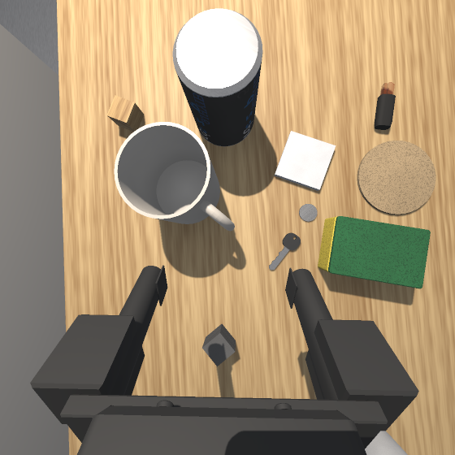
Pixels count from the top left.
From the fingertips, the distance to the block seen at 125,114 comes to 9.7 inches.
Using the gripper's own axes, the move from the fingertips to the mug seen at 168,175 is 3.0 inches left, 0.4 inches up and 7.0 inches forward.
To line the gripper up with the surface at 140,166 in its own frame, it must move 1.3 inches up.
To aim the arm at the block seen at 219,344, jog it 0.3 inches left and 5.8 inches down.
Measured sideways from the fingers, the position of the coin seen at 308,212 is 3.9 inches right.
